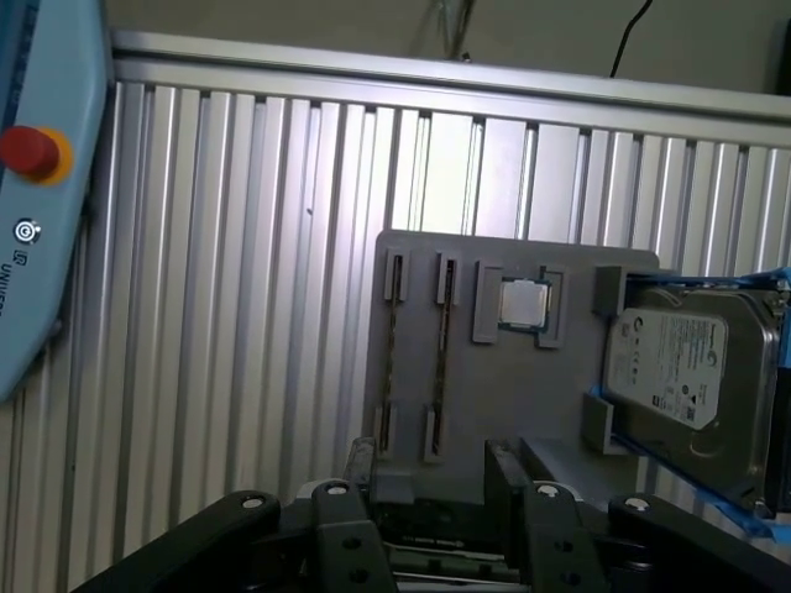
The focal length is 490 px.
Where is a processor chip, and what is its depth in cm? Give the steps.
Pixel: (522, 303)
Edge pixels: (524, 279), (524, 329)
Span in pixels = 329 − 279 = 50 px
Actual span ≈ 3.5 cm
Distance from the camera = focal length × actual span ÷ span in pixels = 490 × 3.5 ÷ 50 = 34.3 cm
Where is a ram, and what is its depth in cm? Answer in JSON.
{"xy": [391, 360], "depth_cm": 34.9}
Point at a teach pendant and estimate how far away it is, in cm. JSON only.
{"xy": [37, 185], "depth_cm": 30.9}
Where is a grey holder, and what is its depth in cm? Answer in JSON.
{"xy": [519, 395], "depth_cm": 35.5}
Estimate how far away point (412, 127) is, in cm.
35.2
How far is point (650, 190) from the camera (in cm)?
35.7
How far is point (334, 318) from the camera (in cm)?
35.6
